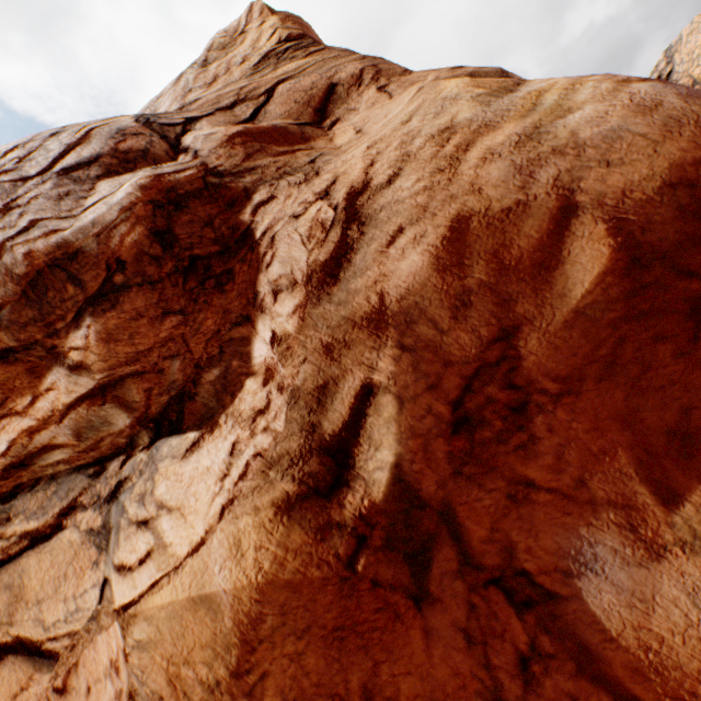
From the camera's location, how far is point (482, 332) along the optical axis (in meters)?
4.72

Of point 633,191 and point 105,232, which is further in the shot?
point 105,232

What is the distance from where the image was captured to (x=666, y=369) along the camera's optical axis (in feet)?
13.8

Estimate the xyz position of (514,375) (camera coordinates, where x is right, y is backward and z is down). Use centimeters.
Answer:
(216, -463, 33)

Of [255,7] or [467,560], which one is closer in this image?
[467,560]

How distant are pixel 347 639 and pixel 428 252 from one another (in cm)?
493

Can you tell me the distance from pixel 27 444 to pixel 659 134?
11.4m

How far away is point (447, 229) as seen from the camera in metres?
4.89

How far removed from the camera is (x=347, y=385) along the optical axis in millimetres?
5238

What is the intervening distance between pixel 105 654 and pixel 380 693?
370 cm

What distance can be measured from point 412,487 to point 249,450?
246 cm

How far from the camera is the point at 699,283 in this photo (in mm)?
4078

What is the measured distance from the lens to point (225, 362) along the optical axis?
20.9ft

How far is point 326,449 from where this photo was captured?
5133 mm

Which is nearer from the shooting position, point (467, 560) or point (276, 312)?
point (467, 560)

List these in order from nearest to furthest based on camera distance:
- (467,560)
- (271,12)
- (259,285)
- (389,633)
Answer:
(389,633)
(467,560)
(259,285)
(271,12)

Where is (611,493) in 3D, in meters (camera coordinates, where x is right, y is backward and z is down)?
(3.21, -4.31, 1.76)

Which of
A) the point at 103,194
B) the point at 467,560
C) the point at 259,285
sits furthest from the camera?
the point at 103,194

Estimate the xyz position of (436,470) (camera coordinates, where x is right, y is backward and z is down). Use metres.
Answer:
(1.15, -4.69, 1.61)

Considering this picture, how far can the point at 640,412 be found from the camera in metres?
4.34

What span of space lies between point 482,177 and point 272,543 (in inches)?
222

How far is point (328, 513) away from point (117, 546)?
10.6 feet

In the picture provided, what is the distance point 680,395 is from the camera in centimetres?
424
